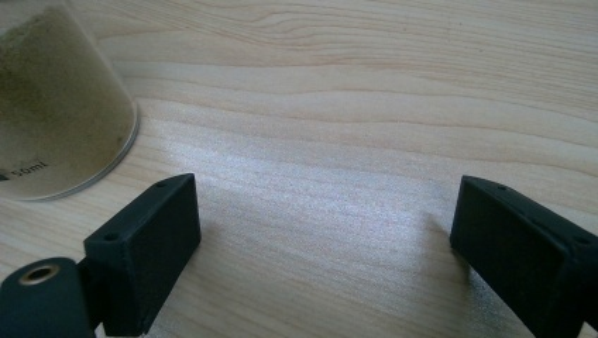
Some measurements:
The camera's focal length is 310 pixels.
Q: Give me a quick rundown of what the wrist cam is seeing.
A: A clear container holding a brownish-green, powdery material sits at the top left on a light wood-grain surface. Two black gripper fingers come in from the lower left and lower right. The surface between them is bare.
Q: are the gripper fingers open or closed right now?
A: They're open, with a clear gap between them.
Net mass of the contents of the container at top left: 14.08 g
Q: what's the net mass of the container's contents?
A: 14.08 g
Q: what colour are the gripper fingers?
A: They're black.
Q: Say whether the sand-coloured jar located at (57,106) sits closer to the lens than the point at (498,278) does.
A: nope
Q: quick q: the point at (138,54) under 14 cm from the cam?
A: nope
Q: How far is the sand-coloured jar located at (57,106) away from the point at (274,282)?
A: 11.0 cm
